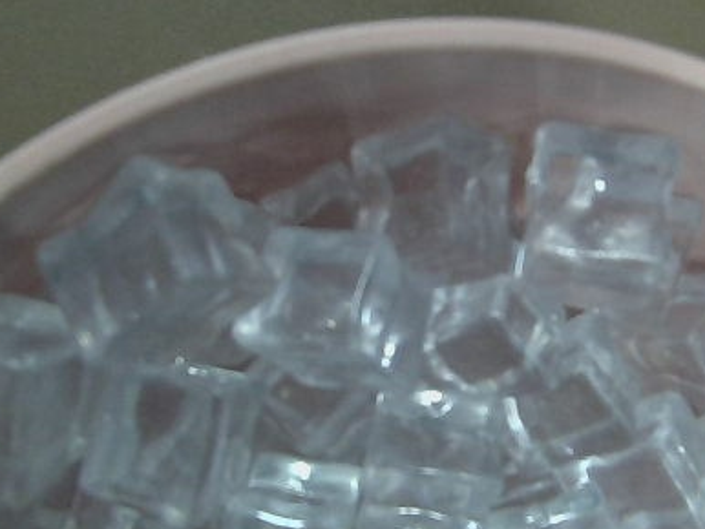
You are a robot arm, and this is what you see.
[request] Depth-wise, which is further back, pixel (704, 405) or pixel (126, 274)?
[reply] pixel (704, 405)
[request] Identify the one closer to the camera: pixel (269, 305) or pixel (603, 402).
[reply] pixel (269, 305)
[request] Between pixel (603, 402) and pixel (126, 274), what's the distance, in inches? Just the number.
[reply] 3.4
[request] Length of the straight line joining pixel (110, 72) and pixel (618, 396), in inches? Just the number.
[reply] 5.1
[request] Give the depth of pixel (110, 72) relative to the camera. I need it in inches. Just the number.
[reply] 7.6
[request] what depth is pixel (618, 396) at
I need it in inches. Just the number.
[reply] 6.0
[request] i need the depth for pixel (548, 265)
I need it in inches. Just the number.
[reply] 5.4
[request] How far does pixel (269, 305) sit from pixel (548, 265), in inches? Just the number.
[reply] 1.8
